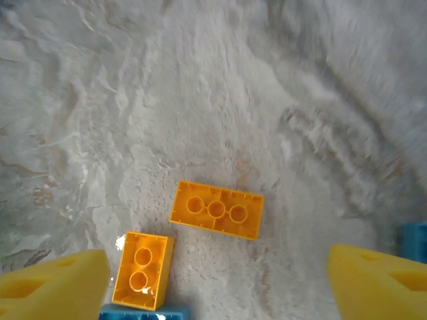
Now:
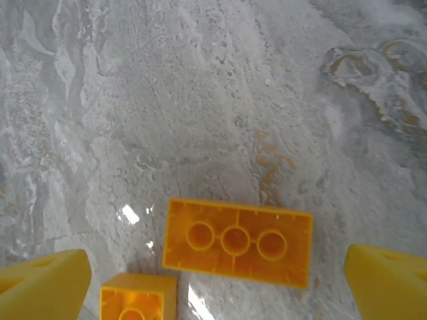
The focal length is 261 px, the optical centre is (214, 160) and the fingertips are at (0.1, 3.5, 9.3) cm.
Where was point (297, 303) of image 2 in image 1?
[252, 263]
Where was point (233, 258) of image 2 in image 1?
[214, 220]
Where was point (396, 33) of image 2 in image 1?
[325, 104]
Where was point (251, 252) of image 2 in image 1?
[225, 217]
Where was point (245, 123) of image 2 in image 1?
[231, 145]
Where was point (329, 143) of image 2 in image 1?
[282, 162]
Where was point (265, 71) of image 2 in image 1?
[247, 116]
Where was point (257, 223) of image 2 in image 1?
[231, 200]
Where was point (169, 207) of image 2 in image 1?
[178, 185]
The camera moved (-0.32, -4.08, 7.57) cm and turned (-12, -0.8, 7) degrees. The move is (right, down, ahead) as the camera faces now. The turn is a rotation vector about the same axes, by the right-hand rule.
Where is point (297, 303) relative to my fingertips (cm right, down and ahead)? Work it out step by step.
In image 1: (252, 263)
Lens distortion: small
With the camera's turn undone = (252, 263) rotated by (12, 0.8, -7) degrees = (262, 199)
Disparity in y = 199 − 303 = -104 px
Pixels from centre = 199 − 160 = 39 px
Depth = (focal length × move down − pixels from centre × move ahead) ÷ disparity = (261 × (-4.08) − 39 × 7.57) ÷ (-104) = (-1064.88 − 295.23) ÷ (-104) = -1360.11 ÷ (-104) = 13.1 cm
Right of the camera = (x − centre x) × depth ÷ focal length = (297 − 214) × 13.1 ÷ 261 = 4.2 cm
Down from the camera = (y − centre y) × depth ÷ focal length = (303 − 160) × 13.1 ÷ 261 = 7.2 cm
From the fingertips = (right, down, depth) − fingertips = (4.2, 7.2, 13.1) − (0.1, 3.5, 9.3) = (4.1, 3.7, 3.8) cm
Between the fingers? no
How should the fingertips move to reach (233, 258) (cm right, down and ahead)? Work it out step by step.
In image 1: (214, 220)
Lens distortion: small
With the camera's turn undone = (214, 220) rotated by (12, 0.8, -7) degrees = (221, 164)
Disparity in y = 164 − 258 = -94 px
Pixels from centre = 164 − 160 = 4 px
Depth = (focal length × move down − pixels from centre × move ahead) ÷ disparity = (261 × (-4.08) − 4 × 7.57) ÷ (-94) = (-1064.88 − 30.28) ÷ (-94) = -1095.16 ÷ (-94) = 11.7 cm
Right of the camera = (x − centre x) × depth ÷ focal length = (233 − 214) × 11.7 ÷ 261 = 0.9 cm
Down from the camera = (y − centre y) × depth ÷ focal length = (258 − 160) × 11.7 ÷ 261 = 4.4 cm
From the fingertips = (right, down, depth) − fingertips = (0.9, 4.4, 11.7) − (0.1, 3.5, 9.3) = (0.8, 0.9, 2.4) cm
Between the fingers? no
